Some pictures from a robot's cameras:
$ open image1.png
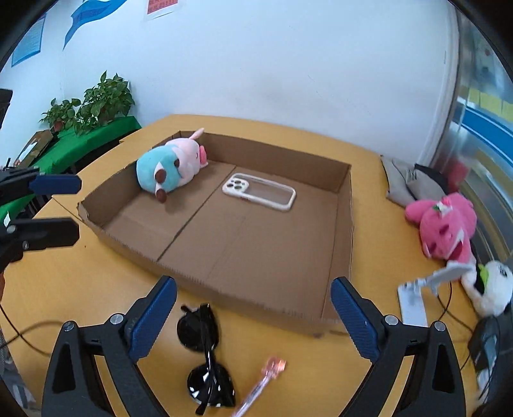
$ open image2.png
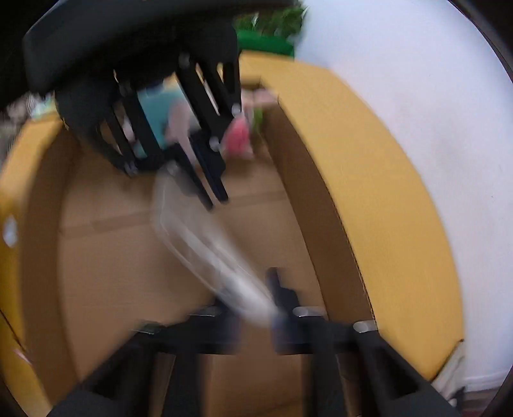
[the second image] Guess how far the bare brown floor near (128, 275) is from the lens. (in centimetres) 18.0
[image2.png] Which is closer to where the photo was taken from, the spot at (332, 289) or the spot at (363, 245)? spot at (363, 245)
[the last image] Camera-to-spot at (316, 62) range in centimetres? 65.0
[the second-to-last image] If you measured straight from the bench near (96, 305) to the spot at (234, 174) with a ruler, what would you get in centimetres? 39.3
